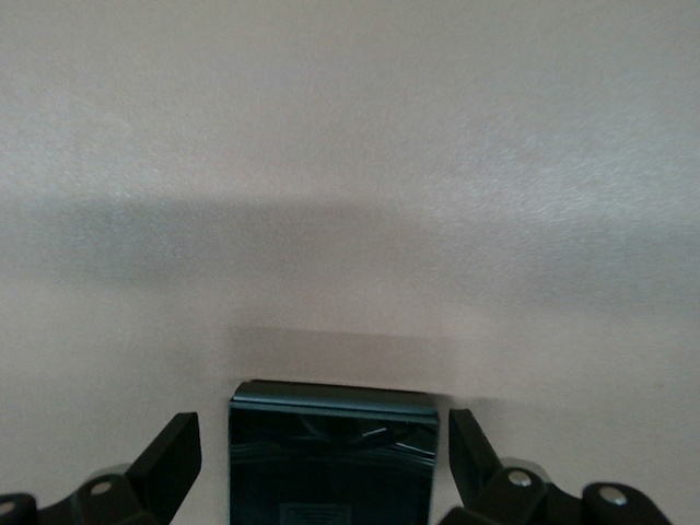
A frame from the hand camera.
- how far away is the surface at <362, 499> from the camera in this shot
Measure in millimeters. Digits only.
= 147
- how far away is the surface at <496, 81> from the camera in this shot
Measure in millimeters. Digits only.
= 144
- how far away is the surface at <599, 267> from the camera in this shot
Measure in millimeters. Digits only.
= 149
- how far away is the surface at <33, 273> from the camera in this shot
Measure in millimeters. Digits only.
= 161
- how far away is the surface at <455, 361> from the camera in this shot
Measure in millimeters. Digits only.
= 156
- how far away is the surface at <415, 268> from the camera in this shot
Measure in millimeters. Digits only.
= 153
